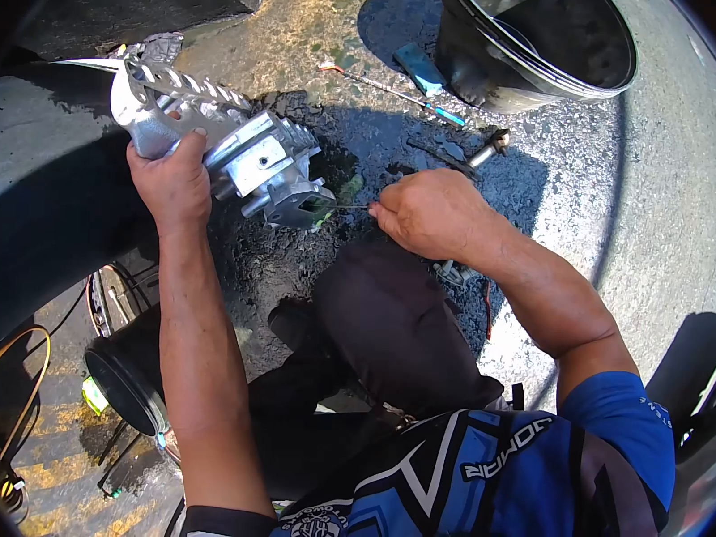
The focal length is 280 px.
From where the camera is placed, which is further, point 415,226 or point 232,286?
point 232,286

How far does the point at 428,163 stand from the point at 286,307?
1.549 feet

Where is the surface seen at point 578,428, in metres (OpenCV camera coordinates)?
(0.161, 0.114, 0.125)

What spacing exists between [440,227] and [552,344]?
7.25 inches

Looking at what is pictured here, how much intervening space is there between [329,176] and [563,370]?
21.94 inches

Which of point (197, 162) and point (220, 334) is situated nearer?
point (197, 162)

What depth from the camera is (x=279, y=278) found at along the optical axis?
0.685 metres

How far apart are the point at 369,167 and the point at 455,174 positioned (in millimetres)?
346

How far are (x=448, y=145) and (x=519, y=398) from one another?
1.736 ft

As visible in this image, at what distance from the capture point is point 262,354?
791 millimetres

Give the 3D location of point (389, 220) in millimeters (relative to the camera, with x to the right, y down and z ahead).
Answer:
(32, -49, 277)

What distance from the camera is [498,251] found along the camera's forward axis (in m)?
0.228

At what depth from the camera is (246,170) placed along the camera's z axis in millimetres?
249

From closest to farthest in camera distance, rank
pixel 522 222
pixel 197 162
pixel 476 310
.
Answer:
pixel 197 162, pixel 522 222, pixel 476 310

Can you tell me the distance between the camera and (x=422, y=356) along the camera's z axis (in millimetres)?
327

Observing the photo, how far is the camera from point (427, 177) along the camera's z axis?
24.7 cm

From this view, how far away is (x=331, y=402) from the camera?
900mm

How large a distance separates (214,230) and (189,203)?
0.503 metres

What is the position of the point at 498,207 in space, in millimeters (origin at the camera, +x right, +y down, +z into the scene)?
(323, -143, 565)

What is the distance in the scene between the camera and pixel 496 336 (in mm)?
676

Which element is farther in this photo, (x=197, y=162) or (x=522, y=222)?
(x=522, y=222)

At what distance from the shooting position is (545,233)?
1.856 feet

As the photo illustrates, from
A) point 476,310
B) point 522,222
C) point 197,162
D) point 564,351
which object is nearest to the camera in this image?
point 197,162
